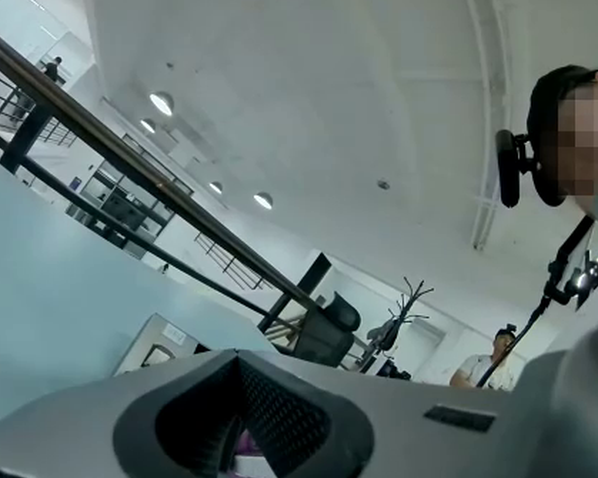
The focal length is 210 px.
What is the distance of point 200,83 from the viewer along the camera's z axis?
336.9cm

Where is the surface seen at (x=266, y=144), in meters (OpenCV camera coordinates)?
(-0.644, -2.045, 4.420)

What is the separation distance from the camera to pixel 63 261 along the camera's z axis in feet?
0.813

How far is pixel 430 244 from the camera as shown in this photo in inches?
157.67

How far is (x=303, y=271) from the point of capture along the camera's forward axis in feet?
16.791

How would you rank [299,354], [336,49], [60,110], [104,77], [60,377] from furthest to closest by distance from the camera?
[104,77] → [336,49] → [299,354] → [60,110] → [60,377]

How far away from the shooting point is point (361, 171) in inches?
152.12

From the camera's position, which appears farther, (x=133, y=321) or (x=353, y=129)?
(x=353, y=129)

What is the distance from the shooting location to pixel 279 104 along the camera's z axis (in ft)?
11.160

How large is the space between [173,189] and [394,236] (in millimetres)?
4460

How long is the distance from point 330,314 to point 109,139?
1486 millimetres

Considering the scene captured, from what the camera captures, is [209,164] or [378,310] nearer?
[378,310]

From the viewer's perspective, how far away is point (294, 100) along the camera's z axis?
320.9 cm

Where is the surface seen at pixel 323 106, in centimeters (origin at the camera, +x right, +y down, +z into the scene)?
(45.3, -202.9, 309.9)

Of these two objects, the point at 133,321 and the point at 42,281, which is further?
the point at 133,321

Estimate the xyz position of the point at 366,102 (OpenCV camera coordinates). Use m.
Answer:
(0.998, -1.851, 2.741)

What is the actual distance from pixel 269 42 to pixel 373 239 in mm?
3980

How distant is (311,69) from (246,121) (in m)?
1.908

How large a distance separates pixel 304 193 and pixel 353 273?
87.47 inches

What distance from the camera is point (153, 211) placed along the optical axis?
20.913 ft

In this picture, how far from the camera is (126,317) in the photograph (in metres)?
0.302

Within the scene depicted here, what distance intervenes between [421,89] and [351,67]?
89.1 centimetres

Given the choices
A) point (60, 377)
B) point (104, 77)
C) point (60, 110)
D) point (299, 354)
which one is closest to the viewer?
point (60, 377)
